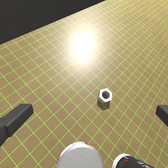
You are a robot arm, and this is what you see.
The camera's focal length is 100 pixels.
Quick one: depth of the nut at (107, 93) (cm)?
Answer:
About 25.2 cm.
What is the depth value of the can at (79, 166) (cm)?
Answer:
I'd estimate 16.7 cm.
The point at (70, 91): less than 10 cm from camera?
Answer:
No.
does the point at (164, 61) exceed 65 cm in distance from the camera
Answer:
No.
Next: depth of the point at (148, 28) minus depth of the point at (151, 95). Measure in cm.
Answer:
About 12.6 cm.
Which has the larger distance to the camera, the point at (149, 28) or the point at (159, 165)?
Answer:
The point at (149, 28) is further.
